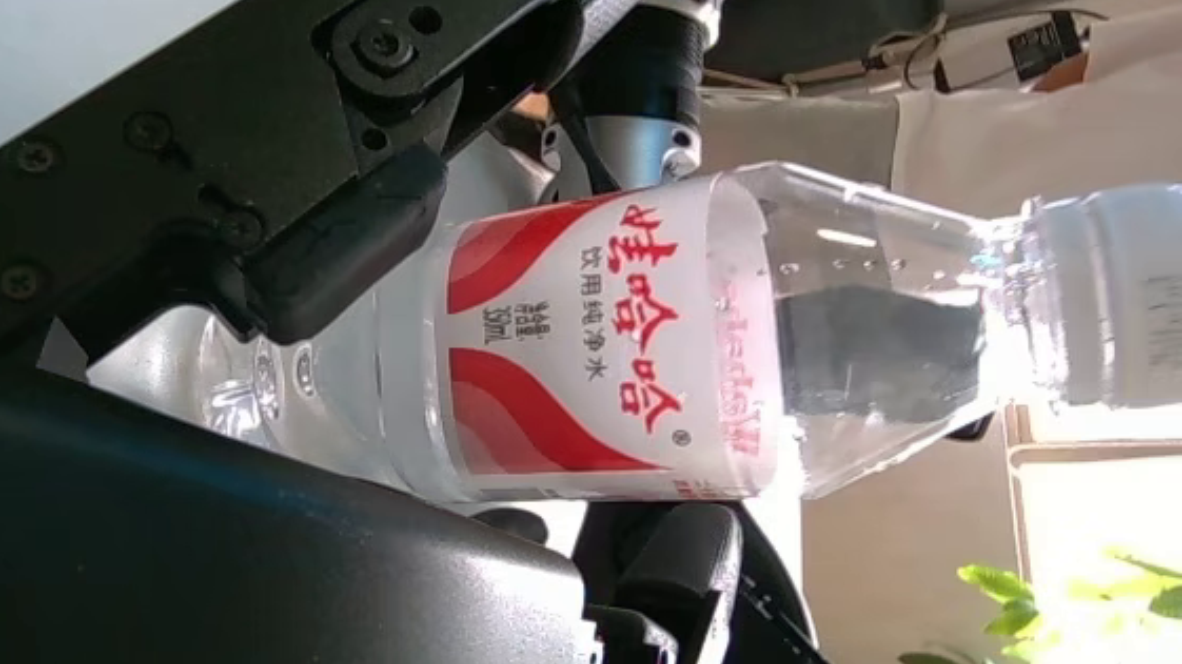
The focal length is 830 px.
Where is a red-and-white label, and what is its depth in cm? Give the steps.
Position in the image: (607, 367)
Edges: (443, 361), (774, 333)
Size in pixels = √((774 - 443)² + (361 - 333)²) = 332 px
True size ≈ 5.3 cm
Distance = focal length × true size / size in pixels = 830 × 5.3 / 332 = 13.2 cm
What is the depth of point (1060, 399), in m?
0.117
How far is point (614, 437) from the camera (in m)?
0.125
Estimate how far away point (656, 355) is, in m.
0.121
